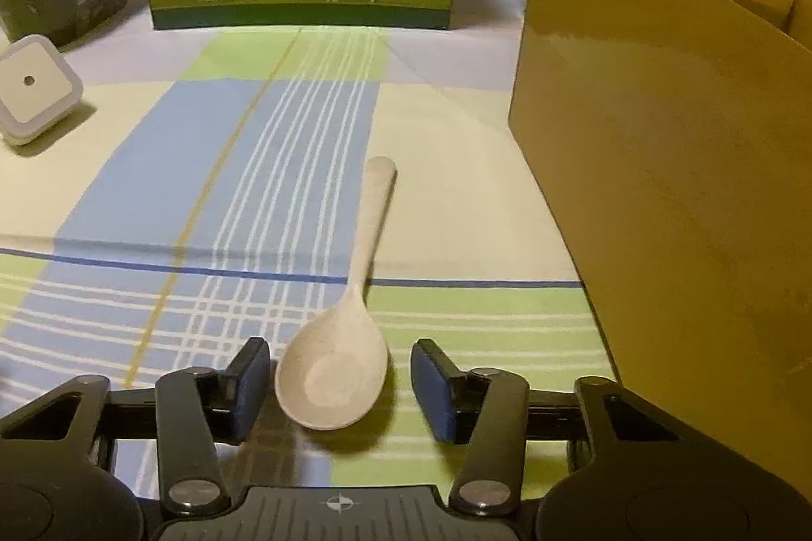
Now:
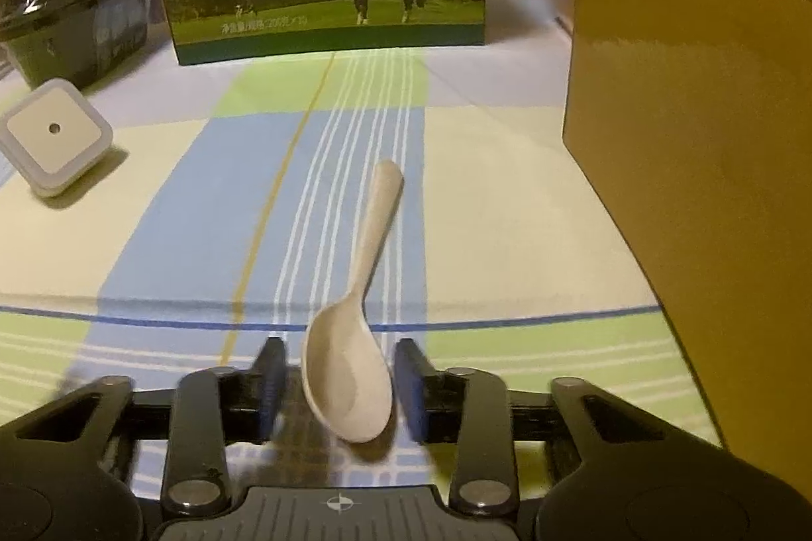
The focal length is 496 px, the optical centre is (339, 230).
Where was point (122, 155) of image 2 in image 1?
[91, 109]
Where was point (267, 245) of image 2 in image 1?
[213, 198]
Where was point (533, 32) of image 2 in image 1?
[499, 21]
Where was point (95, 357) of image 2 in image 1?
[49, 292]
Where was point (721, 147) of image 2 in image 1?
[639, 130]
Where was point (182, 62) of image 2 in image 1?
[157, 26]
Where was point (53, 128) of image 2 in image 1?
[27, 81]
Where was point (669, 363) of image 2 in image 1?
[585, 336]
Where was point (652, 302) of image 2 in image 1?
[574, 278]
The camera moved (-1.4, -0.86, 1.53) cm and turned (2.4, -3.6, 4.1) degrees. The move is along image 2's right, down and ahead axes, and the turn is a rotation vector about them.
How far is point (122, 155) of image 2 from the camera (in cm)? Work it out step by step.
In image 1: (91, 109)
Lens distortion: too large to triangulate
Depth by eye ~ 30.5 cm
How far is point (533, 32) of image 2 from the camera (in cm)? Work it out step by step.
In image 1: (499, 21)
Lens distortion: too large to triangulate
Depth by eye ~ 41.1 cm
